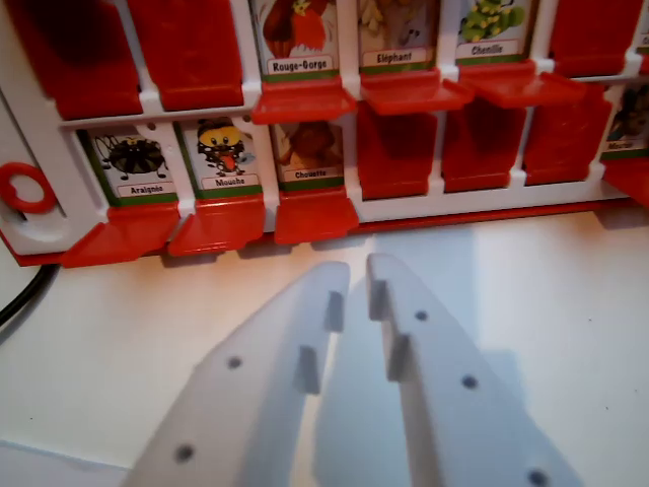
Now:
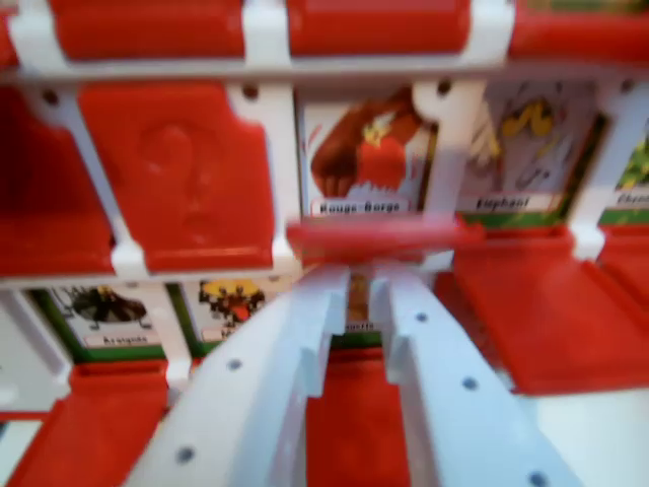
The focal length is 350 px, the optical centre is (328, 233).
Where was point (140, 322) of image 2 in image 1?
[157, 172]
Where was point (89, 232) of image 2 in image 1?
[125, 77]
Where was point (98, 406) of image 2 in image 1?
[130, 226]
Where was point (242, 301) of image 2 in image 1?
[228, 151]
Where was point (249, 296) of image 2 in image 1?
[233, 147]
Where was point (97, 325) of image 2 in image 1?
[127, 175]
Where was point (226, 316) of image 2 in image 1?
[218, 165]
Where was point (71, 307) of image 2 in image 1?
[108, 160]
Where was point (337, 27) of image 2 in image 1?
out of view
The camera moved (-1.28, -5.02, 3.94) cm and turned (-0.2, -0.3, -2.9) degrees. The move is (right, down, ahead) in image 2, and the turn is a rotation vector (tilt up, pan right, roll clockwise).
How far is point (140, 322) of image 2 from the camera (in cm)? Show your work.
Same point in image 1: (157, 172)
Lens distortion: small
Without the rotation = (157, 172) rotated by (0.2, 0.3, 2.9) degrees = (162, 162)
Disparity in y = 162 - 322 = -160 px
Pixels from centre = 162 - 233 = -71 px
Depth = (focal length * move down - pixels from centre * move ahead) / disparity = (350 * (-5.02) - (-71) * 3.94) / (-160) = (-1757 - (-279.74)) / (-160) = -1477.26 / (-160) = 9.2 cm
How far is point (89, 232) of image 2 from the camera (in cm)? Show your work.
Same point in image 1: (125, 77)
Lens distortion: small
Without the rotation = (125, 77) rotated by (0.2, 0.3, 2.9) degrees = (135, 66)
Disparity in y = 66 - 232 = -166 px
Pixels from centre = 66 - 233 = -167 px
Depth = (focal length * move down - pixels from centre * move ahead) / disparity = (350 * (-5.02) - (-167) * 3.94) / (-166) = (-1757 - (-657.98)) / (-166) = -1099.02 / (-166) = 6.6 cm
